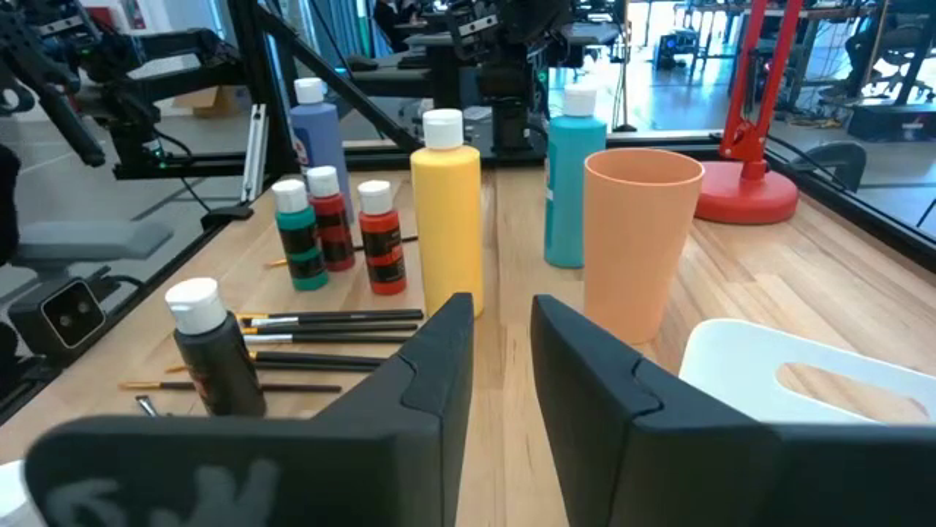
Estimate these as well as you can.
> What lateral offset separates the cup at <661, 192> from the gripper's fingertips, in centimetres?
Right by 10.8 cm.
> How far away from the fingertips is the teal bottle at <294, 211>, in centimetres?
Around 34.4 cm.
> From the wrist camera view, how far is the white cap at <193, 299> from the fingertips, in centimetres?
Around 21.5 cm.
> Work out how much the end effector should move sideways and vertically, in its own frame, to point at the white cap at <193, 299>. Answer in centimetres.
Left by 15.7 cm, then down by 5.1 cm.
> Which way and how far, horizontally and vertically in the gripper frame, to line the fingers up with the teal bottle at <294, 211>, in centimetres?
Left by 15.7 cm, then down by 4.4 cm.
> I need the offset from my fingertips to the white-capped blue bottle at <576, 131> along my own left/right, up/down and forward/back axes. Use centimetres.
Right by 8.1 cm, then up by 2.2 cm, then forward by 30.8 cm.
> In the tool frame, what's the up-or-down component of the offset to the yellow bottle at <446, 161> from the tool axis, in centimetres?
Up by 0.8 cm.
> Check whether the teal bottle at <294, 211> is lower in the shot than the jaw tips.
No.
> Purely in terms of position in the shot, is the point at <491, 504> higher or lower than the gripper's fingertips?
Lower.
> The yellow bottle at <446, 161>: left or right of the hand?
Left.
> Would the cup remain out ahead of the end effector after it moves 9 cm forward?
Yes.
